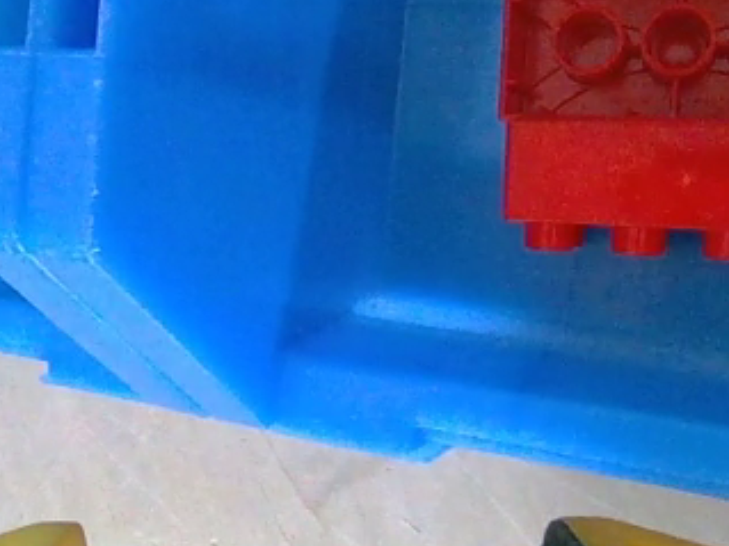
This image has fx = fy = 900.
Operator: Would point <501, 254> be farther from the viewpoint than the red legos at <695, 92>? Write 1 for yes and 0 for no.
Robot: 1
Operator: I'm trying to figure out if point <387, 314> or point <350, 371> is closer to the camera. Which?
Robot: Point <350, 371> is closer.
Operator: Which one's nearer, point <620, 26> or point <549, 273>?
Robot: point <620, 26>
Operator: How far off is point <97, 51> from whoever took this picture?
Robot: I'd estimate 10.6 centimetres.
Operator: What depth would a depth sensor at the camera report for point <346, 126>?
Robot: Its depth is about 17.5 centimetres.
